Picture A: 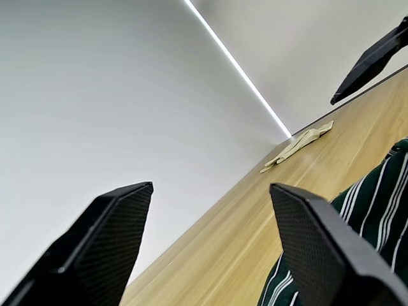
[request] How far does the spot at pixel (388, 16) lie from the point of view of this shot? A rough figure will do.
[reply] 62 centimeters
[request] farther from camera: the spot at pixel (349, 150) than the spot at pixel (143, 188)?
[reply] yes
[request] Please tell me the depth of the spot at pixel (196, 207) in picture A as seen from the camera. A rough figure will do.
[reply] 77 centimeters
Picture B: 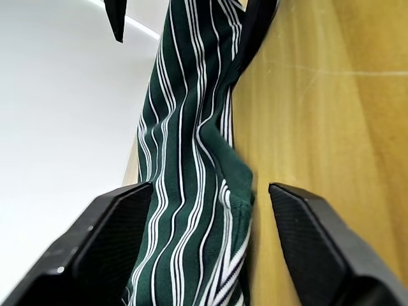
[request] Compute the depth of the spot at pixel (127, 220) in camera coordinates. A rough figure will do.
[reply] 7 centimeters
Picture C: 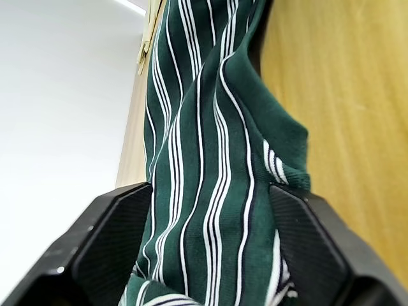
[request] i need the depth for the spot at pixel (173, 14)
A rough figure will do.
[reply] 18 centimeters
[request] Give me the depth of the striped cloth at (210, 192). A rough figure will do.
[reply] 13 centimeters
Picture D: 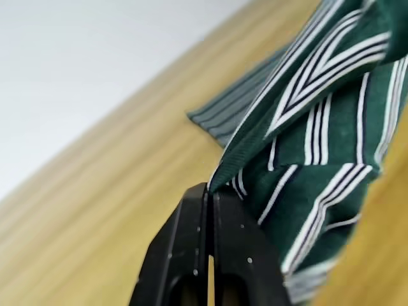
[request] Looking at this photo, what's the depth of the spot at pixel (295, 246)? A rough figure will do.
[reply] 9 centimeters
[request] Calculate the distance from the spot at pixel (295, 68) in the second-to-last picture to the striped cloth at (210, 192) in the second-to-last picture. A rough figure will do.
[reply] 9 centimeters
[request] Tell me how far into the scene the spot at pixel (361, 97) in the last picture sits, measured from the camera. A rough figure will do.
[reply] 8 centimeters
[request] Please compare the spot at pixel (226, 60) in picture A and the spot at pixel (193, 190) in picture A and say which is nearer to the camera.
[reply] the spot at pixel (193, 190) in picture A
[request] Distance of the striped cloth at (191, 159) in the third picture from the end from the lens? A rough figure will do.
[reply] 19 centimeters
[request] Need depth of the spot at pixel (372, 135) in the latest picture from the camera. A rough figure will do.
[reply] 9 centimeters
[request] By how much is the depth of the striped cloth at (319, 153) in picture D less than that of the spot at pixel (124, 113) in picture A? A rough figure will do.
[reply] 65 centimeters
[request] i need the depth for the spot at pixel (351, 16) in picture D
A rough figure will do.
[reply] 7 centimeters
